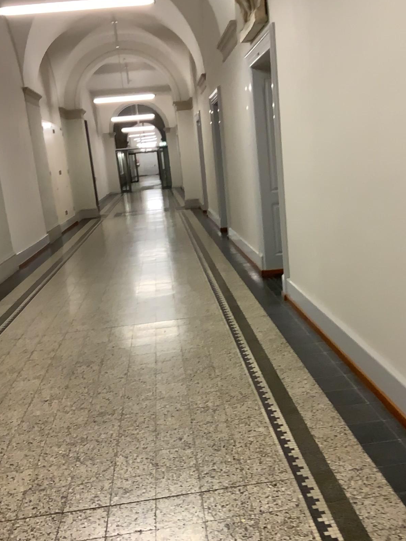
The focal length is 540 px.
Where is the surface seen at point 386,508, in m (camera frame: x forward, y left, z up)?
(2.15, -0.72, -0.94)

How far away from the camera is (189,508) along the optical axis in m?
2.27

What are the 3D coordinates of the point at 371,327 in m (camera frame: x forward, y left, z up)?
(3.26, -1.01, -0.34)

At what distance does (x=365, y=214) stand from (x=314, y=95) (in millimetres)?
1198

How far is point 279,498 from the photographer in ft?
7.47

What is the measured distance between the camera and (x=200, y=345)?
4.15 metres

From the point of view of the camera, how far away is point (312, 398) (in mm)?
3150

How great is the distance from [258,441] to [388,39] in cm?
207

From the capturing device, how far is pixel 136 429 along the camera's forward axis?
2.99 metres

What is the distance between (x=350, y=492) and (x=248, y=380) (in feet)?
4.17

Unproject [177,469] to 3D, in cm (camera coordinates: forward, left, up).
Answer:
(257, 12, -94)

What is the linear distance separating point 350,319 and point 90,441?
1832mm

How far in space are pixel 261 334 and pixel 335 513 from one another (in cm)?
212

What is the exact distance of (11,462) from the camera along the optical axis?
279 cm

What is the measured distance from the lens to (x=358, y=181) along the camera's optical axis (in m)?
3.21

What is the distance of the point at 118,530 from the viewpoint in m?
2.18

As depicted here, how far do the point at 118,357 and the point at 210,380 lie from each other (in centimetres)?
86

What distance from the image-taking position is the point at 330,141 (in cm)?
364
